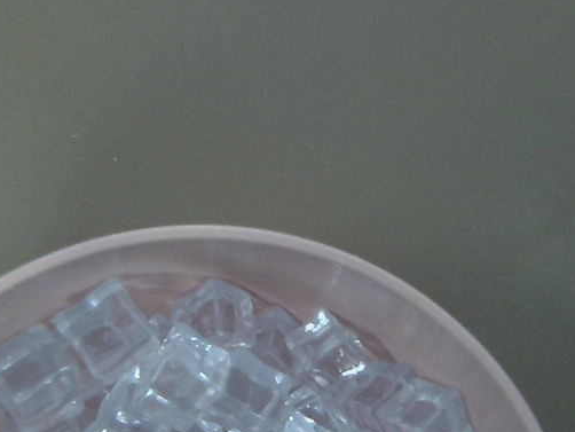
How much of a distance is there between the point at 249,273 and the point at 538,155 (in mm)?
151

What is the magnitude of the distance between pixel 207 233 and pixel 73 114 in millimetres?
96

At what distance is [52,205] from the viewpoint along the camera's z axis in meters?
0.227

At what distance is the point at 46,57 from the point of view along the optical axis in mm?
231

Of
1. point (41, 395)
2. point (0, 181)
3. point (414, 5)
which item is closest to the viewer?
point (41, 395)

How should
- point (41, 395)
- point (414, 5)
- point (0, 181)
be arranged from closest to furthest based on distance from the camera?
point (41, 395), point (0, 181), point (414, 5)

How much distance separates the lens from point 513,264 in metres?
0.245

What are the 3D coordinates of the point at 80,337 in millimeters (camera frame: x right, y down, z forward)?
(-67, 40, 171)

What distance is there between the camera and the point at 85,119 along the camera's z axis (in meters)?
0.231

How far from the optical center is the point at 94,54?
234mm

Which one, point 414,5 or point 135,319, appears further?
point 414,5

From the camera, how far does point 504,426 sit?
178 millimetres

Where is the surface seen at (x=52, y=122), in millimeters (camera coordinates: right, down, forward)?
(-101, -40, 230)

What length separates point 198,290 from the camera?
18.8 centimetres

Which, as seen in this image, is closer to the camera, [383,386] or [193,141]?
[383,386]

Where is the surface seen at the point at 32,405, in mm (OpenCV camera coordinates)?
(-80, 59, 163)

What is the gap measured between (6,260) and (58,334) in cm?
7.4

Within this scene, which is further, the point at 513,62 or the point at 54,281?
the point at 513,62

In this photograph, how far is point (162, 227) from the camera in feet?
0.757

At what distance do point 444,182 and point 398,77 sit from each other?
52 mm

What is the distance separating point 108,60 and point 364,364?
0.548 ft

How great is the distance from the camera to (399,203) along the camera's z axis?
24.2cm

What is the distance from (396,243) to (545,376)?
0.092 meters
